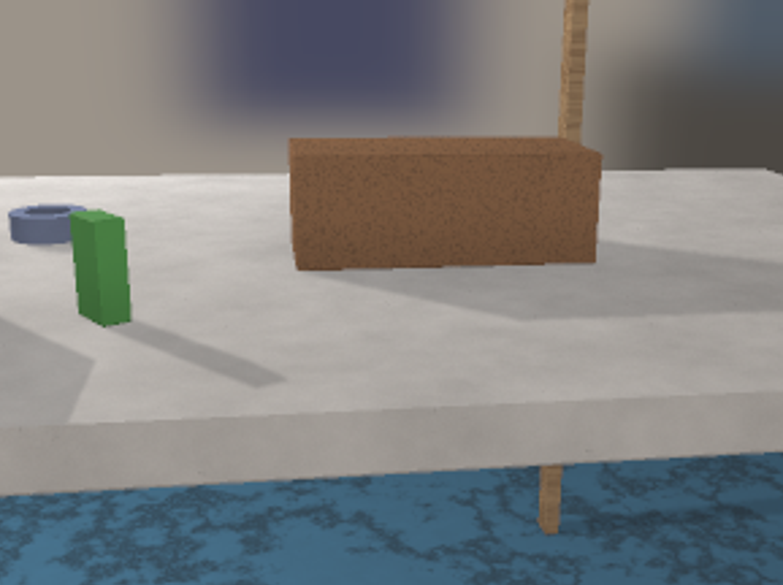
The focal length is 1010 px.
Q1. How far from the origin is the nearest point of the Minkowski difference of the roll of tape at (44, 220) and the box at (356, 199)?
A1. 148 mm.

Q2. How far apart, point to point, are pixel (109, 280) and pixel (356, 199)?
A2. 175 mm.

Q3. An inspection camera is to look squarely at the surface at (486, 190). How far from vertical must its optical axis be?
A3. 90 degrees.

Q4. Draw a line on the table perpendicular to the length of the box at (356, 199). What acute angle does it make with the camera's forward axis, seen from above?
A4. 7 degrees.

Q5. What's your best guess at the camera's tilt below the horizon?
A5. 15 degrees.

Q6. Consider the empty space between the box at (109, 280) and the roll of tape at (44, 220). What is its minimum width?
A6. 181 mm.

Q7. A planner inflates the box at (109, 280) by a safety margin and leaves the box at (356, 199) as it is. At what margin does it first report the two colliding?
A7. 130 mm.

